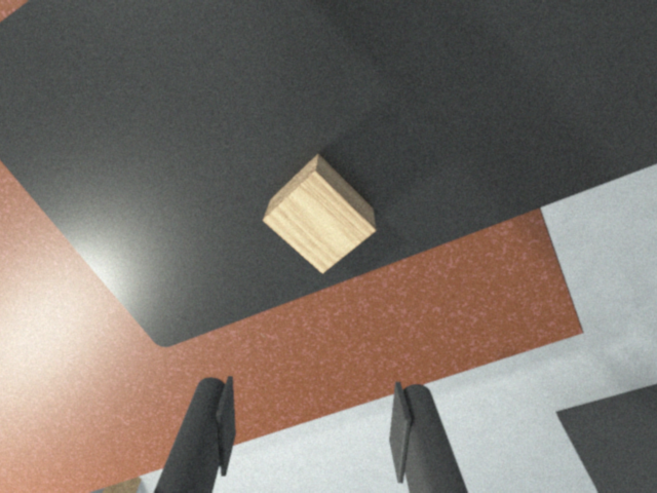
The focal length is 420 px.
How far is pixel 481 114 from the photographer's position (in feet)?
1.096

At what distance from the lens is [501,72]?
31.9 centimetres

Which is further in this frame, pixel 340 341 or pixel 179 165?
pixel 340 341

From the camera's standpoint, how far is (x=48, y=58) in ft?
1.044

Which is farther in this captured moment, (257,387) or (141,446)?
(141,446)

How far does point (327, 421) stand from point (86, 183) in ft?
5.227

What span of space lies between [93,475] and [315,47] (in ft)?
2.078

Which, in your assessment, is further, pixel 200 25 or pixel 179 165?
pixel 179 165

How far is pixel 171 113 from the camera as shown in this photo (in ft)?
1.107

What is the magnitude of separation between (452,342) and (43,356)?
46.1 cm

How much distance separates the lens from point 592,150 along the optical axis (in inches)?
13.63

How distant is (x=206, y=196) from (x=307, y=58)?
0.475ft

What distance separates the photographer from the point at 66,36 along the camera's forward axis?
31.1 centimetres

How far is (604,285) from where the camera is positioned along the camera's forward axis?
54.70 inches

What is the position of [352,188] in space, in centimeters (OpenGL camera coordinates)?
(2.0, 4.9, -36.4)

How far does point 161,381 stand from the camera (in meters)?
0.488

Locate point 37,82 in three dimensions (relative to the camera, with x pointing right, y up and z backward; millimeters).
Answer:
(-234, 132, -327)
